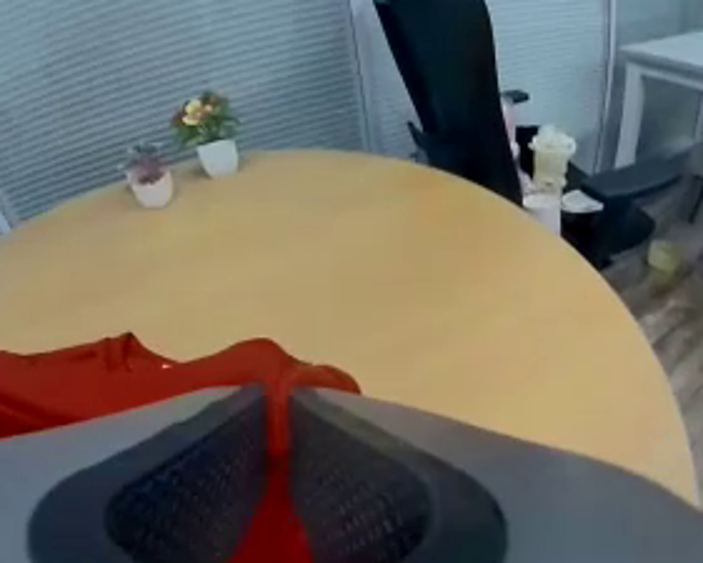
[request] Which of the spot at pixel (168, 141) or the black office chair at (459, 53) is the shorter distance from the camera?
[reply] The black office chair at (459, 53).
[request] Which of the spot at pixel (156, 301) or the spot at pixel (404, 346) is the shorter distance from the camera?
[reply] The spot at pixel (404, 346).
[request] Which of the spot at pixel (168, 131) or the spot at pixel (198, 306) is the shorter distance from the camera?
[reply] The spot at pixel (198, 306).
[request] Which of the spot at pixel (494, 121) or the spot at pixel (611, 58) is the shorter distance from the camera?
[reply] The spot at pixel (494, 121).
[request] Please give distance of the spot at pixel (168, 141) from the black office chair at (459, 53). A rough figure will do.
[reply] 28 inches.
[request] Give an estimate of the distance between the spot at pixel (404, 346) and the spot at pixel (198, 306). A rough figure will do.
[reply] 8 inches.
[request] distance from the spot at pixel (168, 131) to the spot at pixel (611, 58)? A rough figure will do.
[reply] 65 inches.
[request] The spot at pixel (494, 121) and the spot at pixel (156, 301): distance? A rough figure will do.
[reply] 23 inches.
